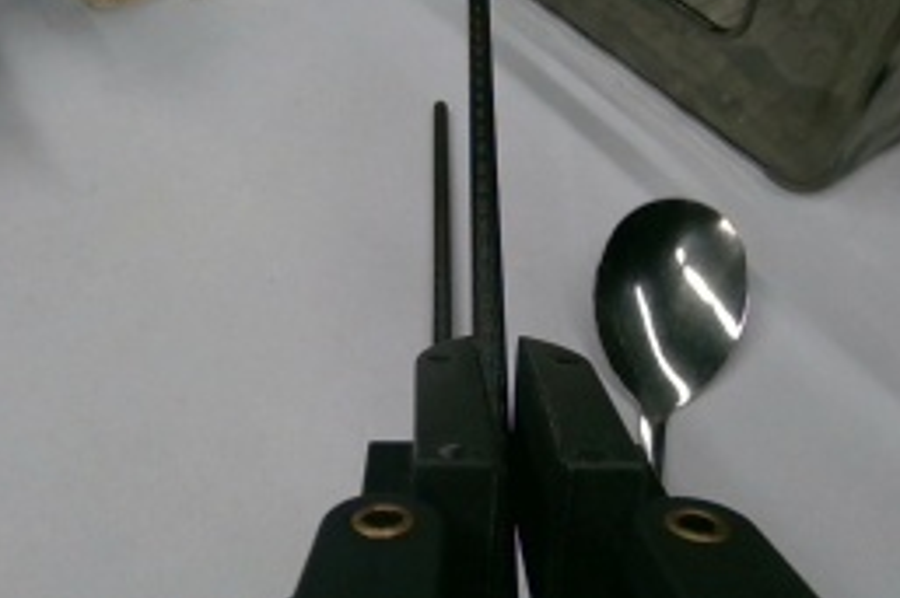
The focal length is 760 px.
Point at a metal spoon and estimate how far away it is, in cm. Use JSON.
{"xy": [670, 292], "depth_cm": 17.8}
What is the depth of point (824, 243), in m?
0.197
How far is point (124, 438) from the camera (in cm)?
18.7
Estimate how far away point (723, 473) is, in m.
0.166
